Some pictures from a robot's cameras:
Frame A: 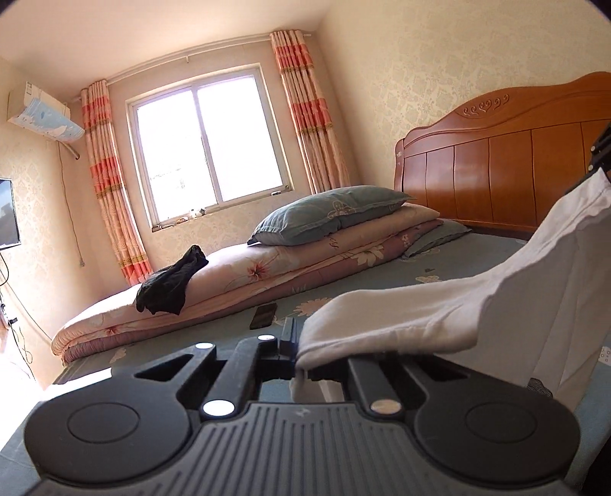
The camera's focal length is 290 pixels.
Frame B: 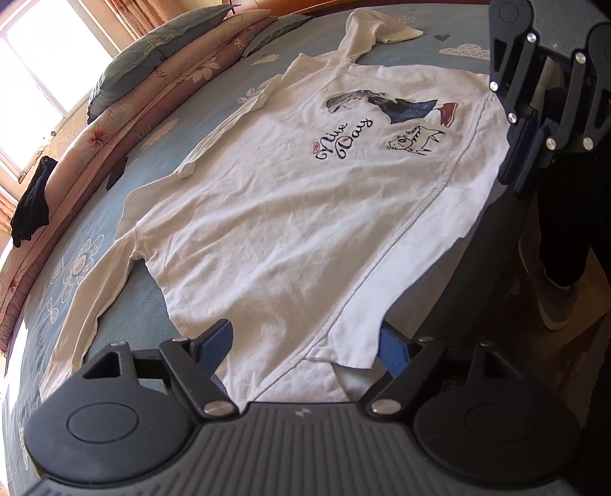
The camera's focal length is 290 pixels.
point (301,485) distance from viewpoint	4 cm
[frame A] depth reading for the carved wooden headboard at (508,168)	95 cm
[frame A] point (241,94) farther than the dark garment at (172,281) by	151 cm
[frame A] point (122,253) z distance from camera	223 cm
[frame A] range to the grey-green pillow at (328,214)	112 cm
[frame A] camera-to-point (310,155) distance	252 cm
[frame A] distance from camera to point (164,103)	232 cm
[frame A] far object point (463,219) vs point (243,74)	point (243,74)
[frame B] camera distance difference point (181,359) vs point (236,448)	3 cm
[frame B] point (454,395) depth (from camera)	6 cm
